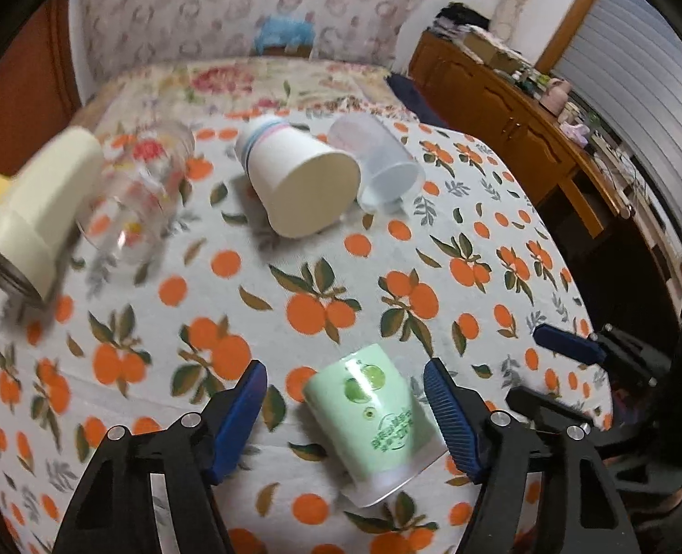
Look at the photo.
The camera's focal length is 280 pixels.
Operator: So how far away from us is pixel [447, 160] in this picture? Answer in mm. No need to be exact.
Robot: 312 mm, roughly.
Operator: What distance separates pixel [561, 288] from the camera? Answer in mm. No need to be exact.
Robot: Close to 261 mm.
Operator: Pixel [319, 356] and pixel [230, 385]: distance? Answer in mm. No need to be exact.
Robot: Straight line: 57 mm.
Operator: Could you check which is nearer to the camera, pixel [391, 413] or pixel [230, 385]?
Robot: Pretty sure it's pixel [391, 413].
Operator: Which is further off, pixel [341, 423] or pixel [529, 282]?
Robot: Pixel [529, 282] sits farther back.
Operator: Can you estimate how far pixel [341, 423] is from pixel [391, 413]? Answer in mm. No need to be exact.
Robot: About 22 mm apart.
